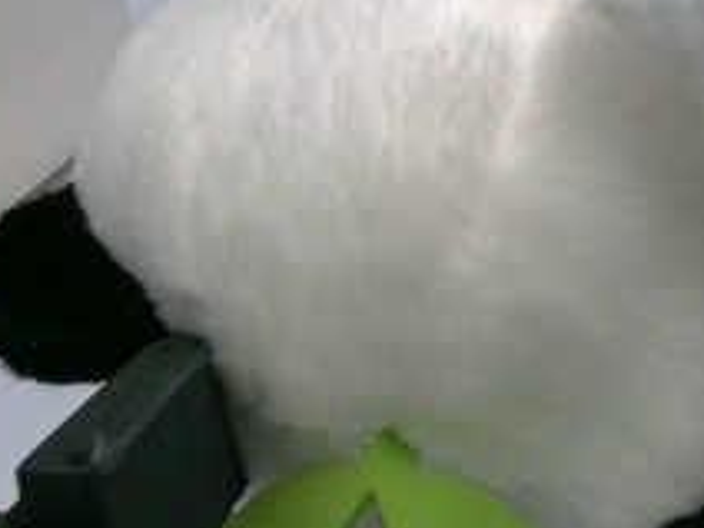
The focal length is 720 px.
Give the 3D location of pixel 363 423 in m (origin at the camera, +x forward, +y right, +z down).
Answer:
(0.094, 0.002, 0.021)

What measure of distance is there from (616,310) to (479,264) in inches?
0.67

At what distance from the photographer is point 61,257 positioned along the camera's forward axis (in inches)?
4.31

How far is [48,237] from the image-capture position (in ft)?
0.361

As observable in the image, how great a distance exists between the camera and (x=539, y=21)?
82 millimetres

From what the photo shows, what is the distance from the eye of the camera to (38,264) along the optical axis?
0.362 feet

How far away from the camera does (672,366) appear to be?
82 mm

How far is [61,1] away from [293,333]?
9.87 inches

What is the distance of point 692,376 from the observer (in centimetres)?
8.2

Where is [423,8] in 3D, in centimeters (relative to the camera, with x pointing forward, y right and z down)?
(8.5, 0.9, -3.0)

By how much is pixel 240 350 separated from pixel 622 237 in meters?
0.050

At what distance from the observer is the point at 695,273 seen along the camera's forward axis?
80 mm

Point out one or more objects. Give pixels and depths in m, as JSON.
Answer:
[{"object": "plush panda", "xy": [459, 250], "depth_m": 0.083}]

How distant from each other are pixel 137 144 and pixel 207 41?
0.015 meters

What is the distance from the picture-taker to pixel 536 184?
81mm
